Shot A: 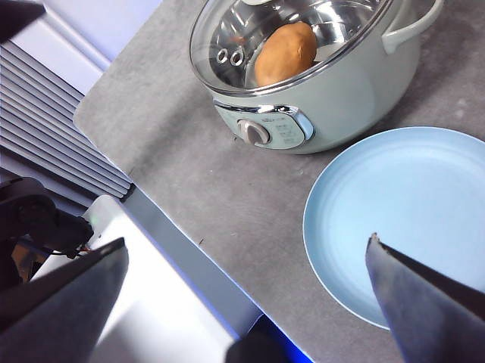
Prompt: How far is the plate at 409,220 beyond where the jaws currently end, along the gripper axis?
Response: 184mm more.

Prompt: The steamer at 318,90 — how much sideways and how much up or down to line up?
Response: Jog 66mm right and 35mm up.

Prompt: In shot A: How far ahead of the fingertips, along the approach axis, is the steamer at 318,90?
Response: Around 214mm to go.

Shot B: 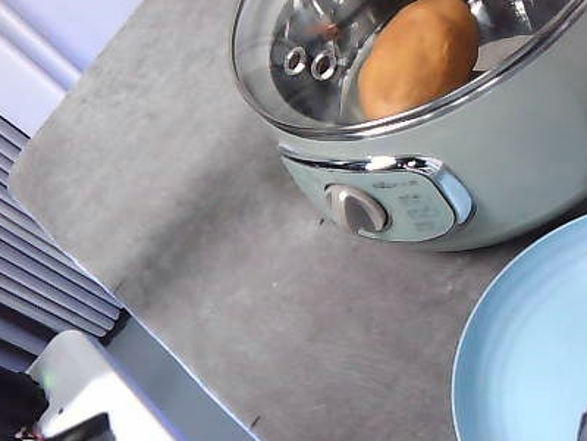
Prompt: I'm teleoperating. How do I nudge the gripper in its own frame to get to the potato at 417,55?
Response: I'd say 40mm right, 67mm up and 294mm forward.

